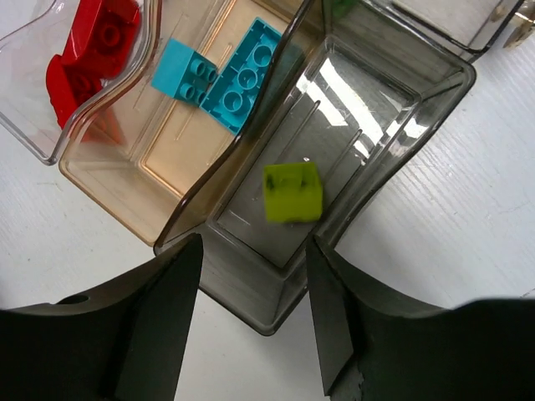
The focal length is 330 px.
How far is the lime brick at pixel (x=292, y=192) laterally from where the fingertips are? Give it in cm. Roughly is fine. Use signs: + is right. 2
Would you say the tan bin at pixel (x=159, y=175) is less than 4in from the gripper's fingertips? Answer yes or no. no
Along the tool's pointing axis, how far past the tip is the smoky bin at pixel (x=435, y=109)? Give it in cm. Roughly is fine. 5
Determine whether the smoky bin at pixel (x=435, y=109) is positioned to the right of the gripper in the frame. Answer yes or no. yes
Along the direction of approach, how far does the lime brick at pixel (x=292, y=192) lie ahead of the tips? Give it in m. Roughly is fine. 0.05
